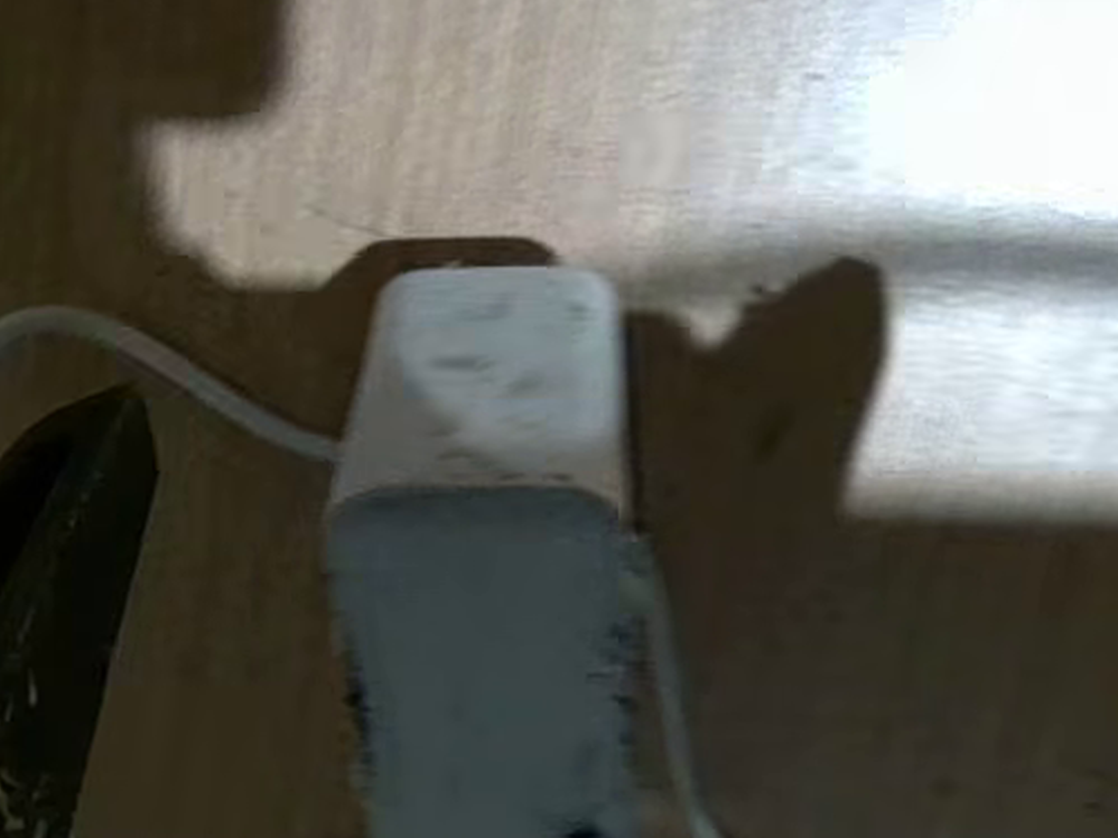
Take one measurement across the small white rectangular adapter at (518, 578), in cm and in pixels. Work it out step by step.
Real size ≈ 2.7 cm
Edges: (332, 587), (623, 573)
Apparent size = √((623 − 332)² + (587 − 573)²) = 291 px
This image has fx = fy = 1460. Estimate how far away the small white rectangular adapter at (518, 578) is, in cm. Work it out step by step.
Distance = focal length × real size ÷ apparent size = 1460 × 2.7 ÷ 291 = 13.5 cm
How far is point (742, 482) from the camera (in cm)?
19.4
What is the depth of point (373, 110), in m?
0.184
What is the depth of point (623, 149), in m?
0.183
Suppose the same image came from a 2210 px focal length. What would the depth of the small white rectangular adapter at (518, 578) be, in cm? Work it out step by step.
Distance = focal length × real size ÷ apparent size = 2210 × 2.7 ÷ 291 = 20.5 cm
